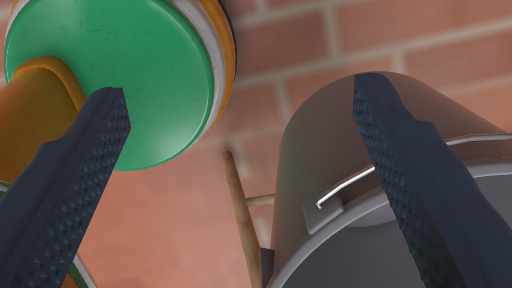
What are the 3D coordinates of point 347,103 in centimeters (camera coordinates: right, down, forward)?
(8.3, -3.7, 42.2)

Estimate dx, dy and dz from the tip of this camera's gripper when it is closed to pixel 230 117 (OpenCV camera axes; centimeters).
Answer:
(-5.2, -4.4, 87.9)

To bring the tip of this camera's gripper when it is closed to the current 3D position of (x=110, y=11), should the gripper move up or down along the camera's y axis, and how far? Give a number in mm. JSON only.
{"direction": "up", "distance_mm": 190}

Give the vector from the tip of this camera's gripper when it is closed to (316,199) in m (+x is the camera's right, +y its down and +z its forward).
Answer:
(0.042, 0.048, 0.110)

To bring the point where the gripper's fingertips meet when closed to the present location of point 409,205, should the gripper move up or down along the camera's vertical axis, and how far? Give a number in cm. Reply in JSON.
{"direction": "down", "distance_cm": 3.0}

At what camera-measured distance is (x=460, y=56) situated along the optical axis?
979mm

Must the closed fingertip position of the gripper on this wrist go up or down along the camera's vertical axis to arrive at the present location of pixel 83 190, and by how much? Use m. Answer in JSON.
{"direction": "down", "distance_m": 0.027}

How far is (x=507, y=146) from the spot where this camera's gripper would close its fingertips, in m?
0.210

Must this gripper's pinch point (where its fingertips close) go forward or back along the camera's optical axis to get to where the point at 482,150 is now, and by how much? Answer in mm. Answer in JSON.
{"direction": "forward", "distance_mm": 117}

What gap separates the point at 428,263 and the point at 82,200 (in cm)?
8.4

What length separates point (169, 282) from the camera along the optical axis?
1.313 metres

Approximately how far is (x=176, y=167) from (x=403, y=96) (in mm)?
785

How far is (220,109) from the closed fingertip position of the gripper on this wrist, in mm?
753

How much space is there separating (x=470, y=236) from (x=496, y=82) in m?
1.051

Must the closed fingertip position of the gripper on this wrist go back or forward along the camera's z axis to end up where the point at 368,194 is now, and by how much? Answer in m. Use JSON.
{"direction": "forward", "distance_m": 0.097}

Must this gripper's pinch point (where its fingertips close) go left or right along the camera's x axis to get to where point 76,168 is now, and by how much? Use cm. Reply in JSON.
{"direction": "left", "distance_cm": 4.0}

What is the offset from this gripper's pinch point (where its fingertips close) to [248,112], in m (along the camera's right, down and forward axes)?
(-0.011, -0.055, 0.873)

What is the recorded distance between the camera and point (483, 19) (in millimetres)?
940

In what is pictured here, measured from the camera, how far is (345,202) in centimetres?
28.4

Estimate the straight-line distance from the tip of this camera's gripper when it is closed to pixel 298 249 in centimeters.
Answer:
13.7
